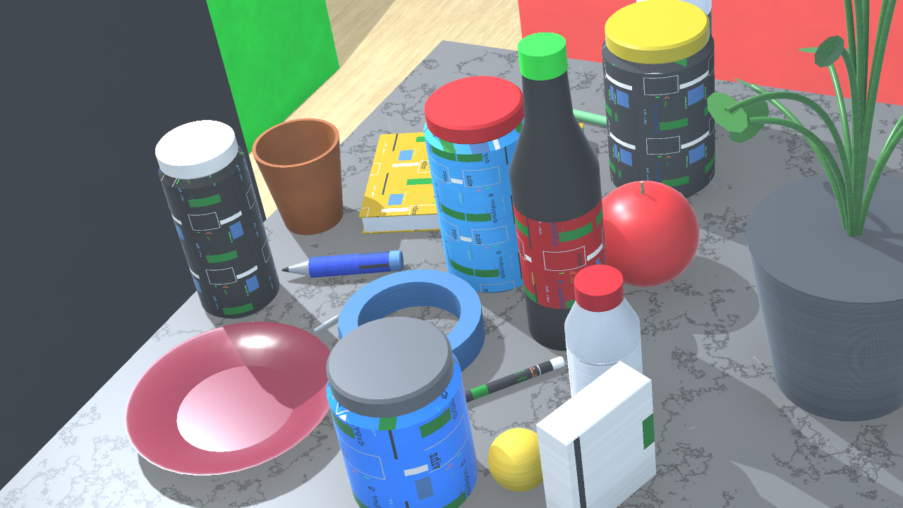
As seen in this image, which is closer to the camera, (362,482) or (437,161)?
(362,482)

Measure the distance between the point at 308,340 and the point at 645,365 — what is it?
0.798 feet

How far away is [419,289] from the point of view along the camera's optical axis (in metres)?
0.959

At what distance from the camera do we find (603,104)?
1.159 meters

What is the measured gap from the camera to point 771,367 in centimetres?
86.8

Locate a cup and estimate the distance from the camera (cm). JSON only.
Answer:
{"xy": [304, 183], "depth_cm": 102.0}

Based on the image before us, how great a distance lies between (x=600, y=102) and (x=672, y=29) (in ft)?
0.677

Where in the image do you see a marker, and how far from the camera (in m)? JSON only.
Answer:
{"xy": [349, 264], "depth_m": 1.000}

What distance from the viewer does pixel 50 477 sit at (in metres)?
0.878

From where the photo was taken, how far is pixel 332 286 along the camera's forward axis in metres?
1.002

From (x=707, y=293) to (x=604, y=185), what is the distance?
6.42 inches

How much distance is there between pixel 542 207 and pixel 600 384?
0.135 m

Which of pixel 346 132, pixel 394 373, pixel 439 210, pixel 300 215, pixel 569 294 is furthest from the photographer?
pixel 346 132

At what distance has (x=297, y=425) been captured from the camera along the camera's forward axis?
2.848 ft

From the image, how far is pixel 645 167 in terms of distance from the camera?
1.007m

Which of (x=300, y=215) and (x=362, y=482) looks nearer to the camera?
(x=362, y=482)

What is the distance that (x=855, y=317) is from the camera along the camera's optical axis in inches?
29.34

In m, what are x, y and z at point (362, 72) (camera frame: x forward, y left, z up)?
(2.964, 0.206, 0.422)

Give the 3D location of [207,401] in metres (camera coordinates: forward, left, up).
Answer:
(0.911, 0.175, -0.105)
